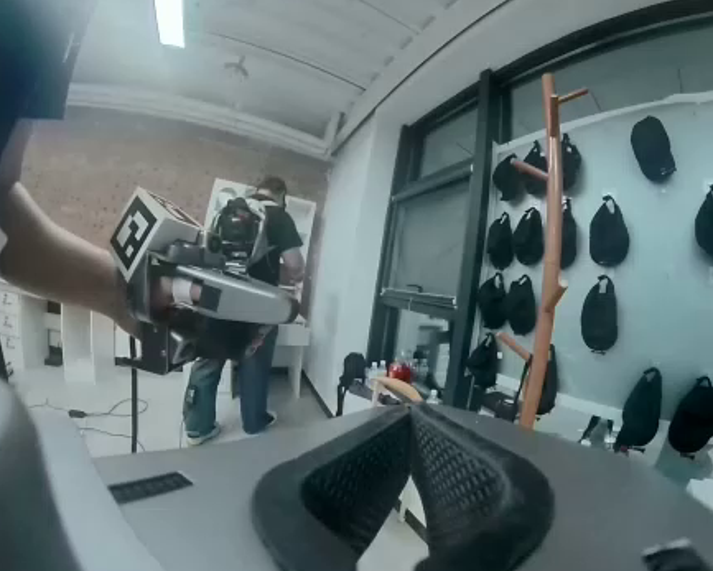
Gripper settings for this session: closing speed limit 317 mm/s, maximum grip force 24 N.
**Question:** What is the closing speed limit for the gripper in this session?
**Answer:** The closing speed limit is 317 mm/s.

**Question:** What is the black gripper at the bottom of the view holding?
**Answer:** Nothing that can be seen

**Question:** Which is farther from the spot the photo was taken from, the stand seen at (552, 239) or the point at (481, 61)?
**Answer:** That's the point at (481, 61).

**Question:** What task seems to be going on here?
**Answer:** Someone seems to be using hand-held grippers at a table, though the exact task isn't clear.

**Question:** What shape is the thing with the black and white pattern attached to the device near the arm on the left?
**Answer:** It is shaped like a cube.

**Question:** Does the point at (389, 303) or the point at (568, 142) sit farther from the camera?
**Answer:** My answer is the point at (389, 303).

